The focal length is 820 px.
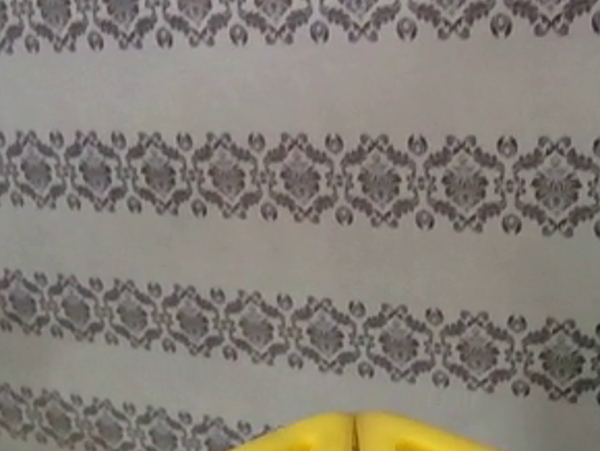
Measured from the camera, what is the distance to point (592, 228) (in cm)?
51.7

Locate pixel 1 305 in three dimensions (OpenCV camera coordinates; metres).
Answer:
(-0.277, 0.073, 0.781)

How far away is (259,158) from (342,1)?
0.137 m

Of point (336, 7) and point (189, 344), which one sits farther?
point (189, 344)

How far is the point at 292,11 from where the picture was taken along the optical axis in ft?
1.735

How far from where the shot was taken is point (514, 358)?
1.924 ft

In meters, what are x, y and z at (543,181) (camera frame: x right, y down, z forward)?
(0.156, -0.029, 0.515)

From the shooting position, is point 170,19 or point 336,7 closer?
point 336,7

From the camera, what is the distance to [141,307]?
0.709m

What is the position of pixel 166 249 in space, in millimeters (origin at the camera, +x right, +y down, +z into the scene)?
(-107, 18, 668)

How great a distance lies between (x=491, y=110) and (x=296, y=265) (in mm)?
199

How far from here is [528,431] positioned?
611 millimetres

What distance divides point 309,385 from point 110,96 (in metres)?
0.279

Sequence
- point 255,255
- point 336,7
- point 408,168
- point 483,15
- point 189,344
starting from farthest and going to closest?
point 189,344 → point 255,255 → point 408,168 → point 336,7 → point 483,15

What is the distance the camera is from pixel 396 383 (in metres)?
0.639

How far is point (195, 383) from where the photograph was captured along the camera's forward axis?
72.8cm

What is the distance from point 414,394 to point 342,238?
0.139 metres

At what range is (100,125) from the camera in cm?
63.5

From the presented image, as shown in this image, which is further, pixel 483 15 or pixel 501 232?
pixel 501 232

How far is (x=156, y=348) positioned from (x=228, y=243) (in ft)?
0.472

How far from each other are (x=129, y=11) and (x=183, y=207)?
156 millimetres

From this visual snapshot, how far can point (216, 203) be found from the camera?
2.058ft

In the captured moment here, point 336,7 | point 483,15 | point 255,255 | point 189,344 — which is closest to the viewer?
point 483,15
